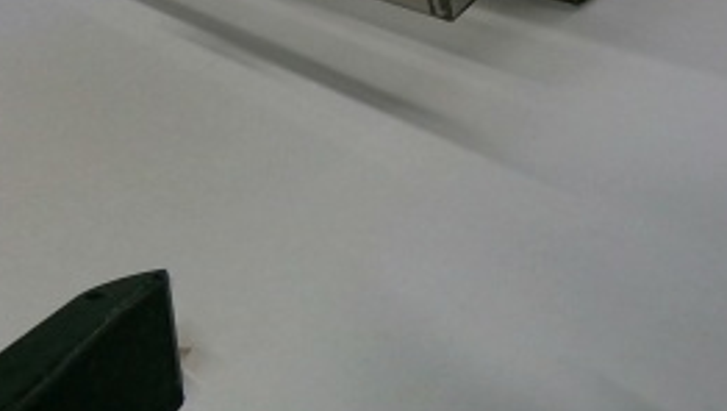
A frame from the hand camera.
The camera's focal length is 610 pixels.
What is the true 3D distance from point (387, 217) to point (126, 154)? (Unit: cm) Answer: 10.7
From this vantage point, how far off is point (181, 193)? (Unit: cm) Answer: 20.3
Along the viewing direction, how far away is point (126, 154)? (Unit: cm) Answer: 22.5
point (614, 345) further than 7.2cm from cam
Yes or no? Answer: Yes
